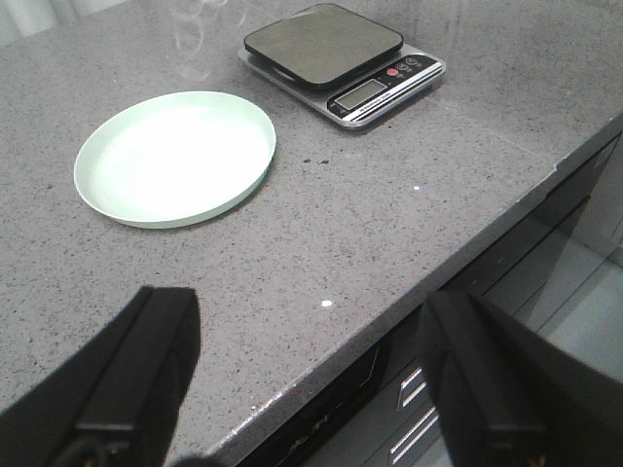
Measured from the camera, point <298, 96> sits behind point <445, 315> by 38.9 cm.
The camera sees point <215, 314> at a depth of 34.2 cm.
Relative to the camera, point <487, 239> sits at a depth of 39.2 cm.
Measured in 3D, the distance from point <298, 96> to point <445, 315> is 41.5 cm.
Between point <224, 361> and point <48, 432>, the greater distance from the camera belongs to point <224, 361>.
A string stretched from point <289, 158> to point <224, 361> would measure 20.4 cm.
